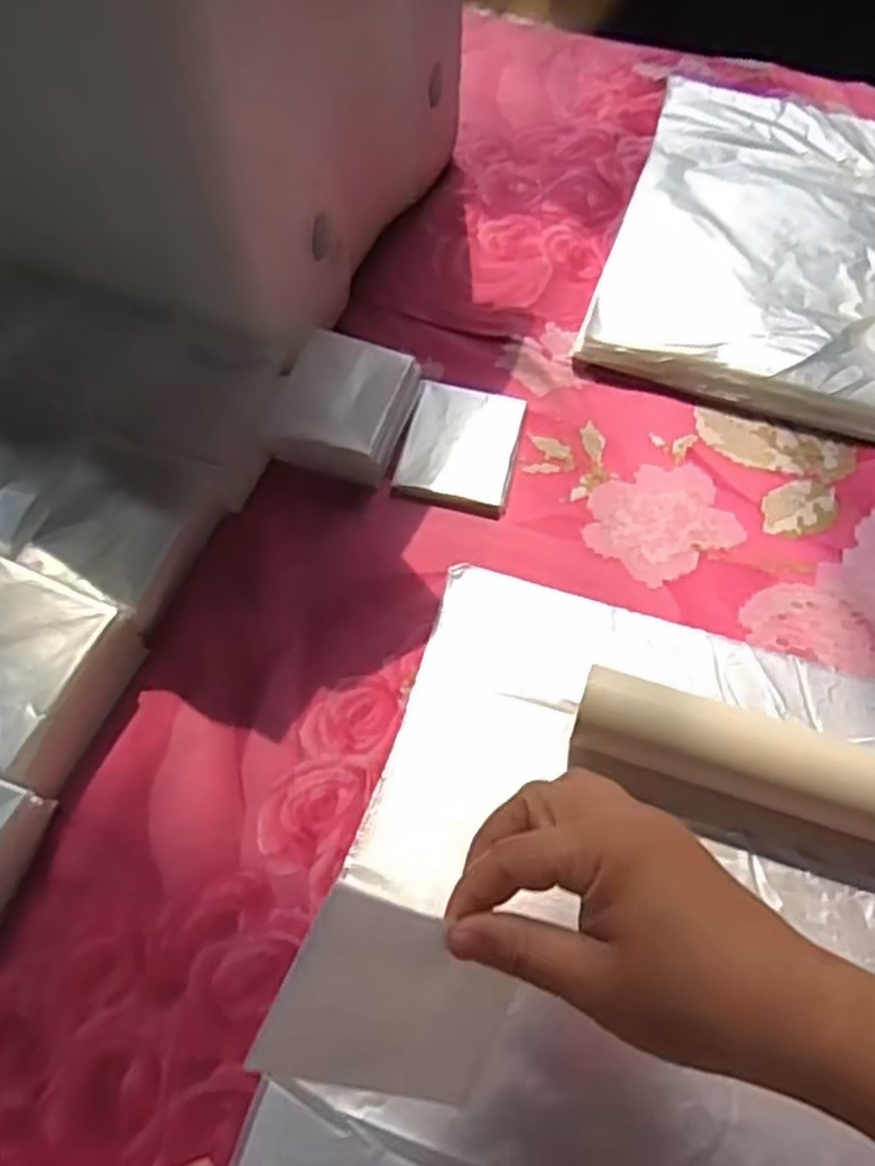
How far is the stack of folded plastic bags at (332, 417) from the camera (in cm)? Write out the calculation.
Endpoints: (363, 340), (321, 473)
True size ~ 8.1 cm
Apparent size = sqrt((363 - 321)**2 + (473 - 340)**2) = 139 px
Focal length ~ 820 px
Distance from the camera = focal length * true size / apparent size = 820 * 8.1 / 139 = 47.8 cm
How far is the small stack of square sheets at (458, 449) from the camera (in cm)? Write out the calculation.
Endpoints: (473, 390), (446, 506)
True size ~ 7.0 cm
Apparent size = sqrt((473 - 446)**2 + (506 - 390)**2) = 119 px
Distance from the camera = focal length * true size / apparent size = 820 * 7.0 / 119 = 48.2 cm
